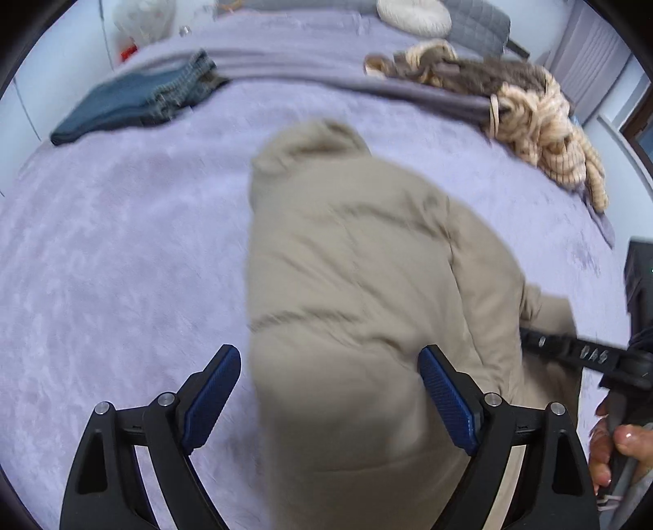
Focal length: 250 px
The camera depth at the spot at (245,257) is 0.217 m.
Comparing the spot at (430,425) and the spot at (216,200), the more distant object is the spot at (216,200).
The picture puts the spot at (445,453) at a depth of 0.097 m.
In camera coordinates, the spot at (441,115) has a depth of 0.423 m.
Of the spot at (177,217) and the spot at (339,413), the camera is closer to the spot at (339,413).
